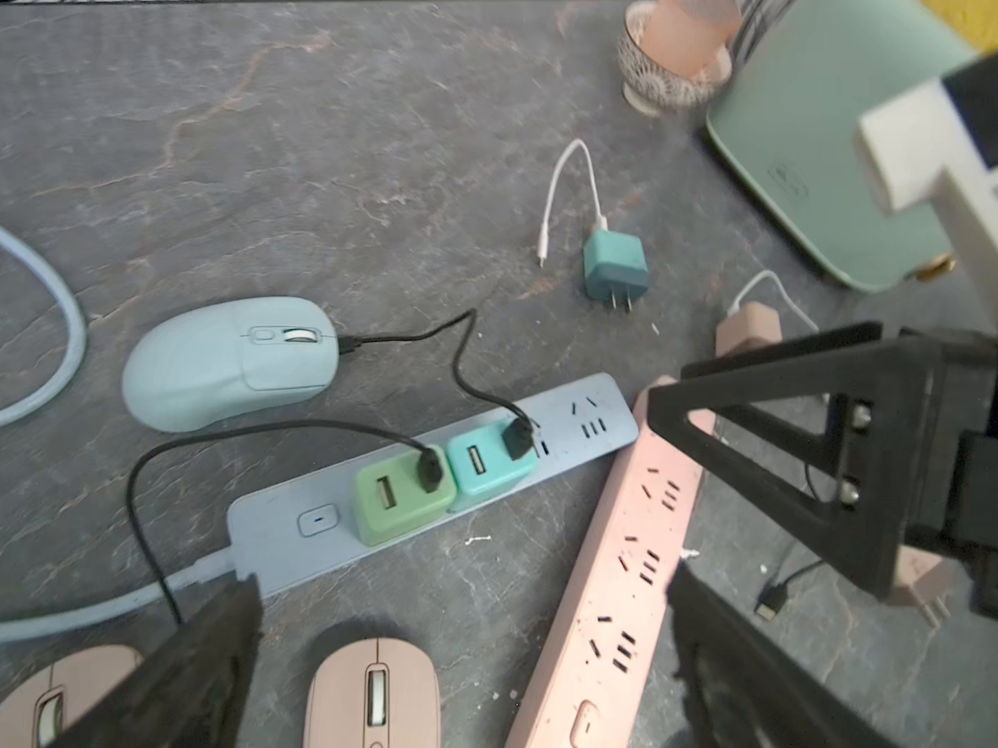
For someone opposite the camera, to bring the teal adapter @ (614, 252) closer to the pale blue wireless mouse @ (242, 356), should I say move it to your left or right?
right
If the teal adapter @ (614, 252) and the teal charger @ (486, 473) swapped places, would the teal adapter @ (614, 252) end up farther from the camera than it is now?
no
If the gripper were lined up over the teal adapter @ (614, 252) but meant to reach the beige mouse @ (376, 683), which way should it shift in the image, right or left?
left
